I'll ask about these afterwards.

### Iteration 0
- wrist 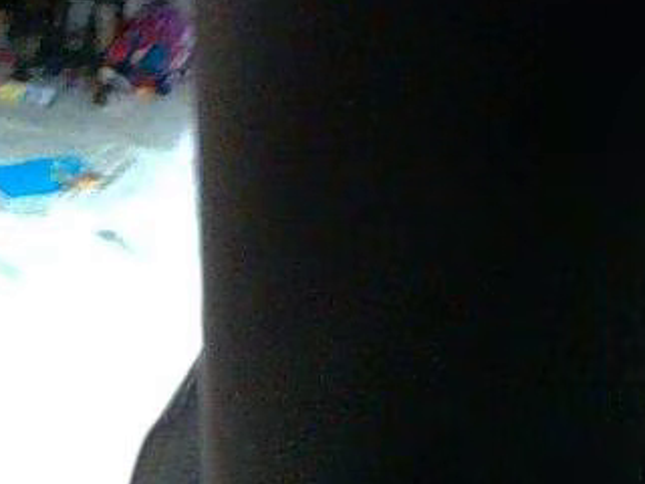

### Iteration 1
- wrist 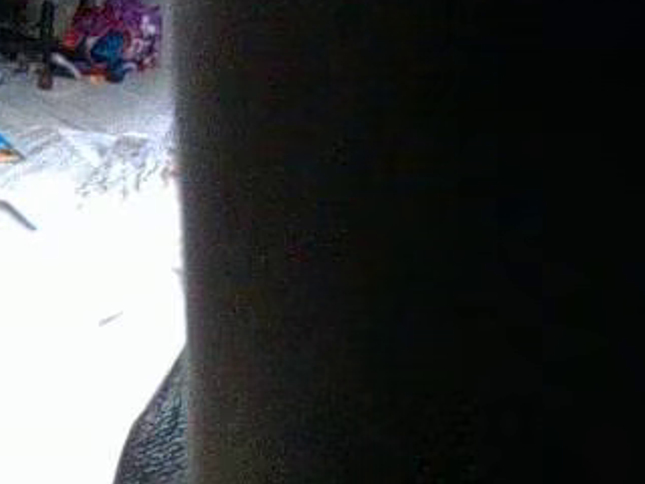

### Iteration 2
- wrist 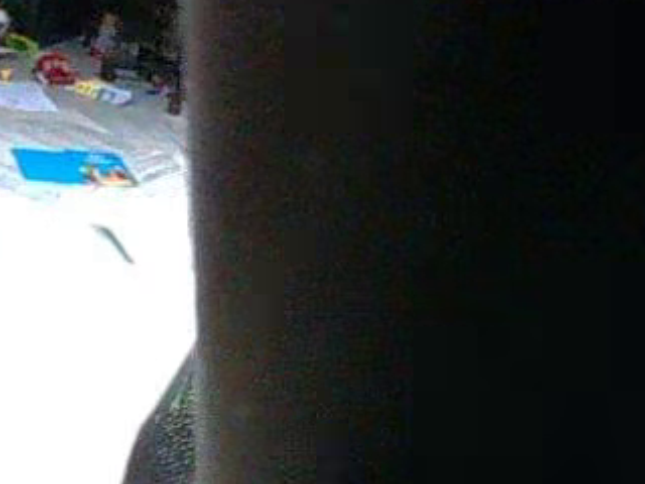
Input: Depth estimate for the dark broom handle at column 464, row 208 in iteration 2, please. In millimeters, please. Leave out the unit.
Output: 65
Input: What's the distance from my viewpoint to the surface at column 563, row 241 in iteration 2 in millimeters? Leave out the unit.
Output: 65
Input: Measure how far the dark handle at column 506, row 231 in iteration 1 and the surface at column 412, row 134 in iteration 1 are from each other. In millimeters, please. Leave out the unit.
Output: 12
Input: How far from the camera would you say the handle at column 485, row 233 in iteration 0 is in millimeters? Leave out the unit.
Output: 72
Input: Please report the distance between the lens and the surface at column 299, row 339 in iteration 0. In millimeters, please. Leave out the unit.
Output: 76
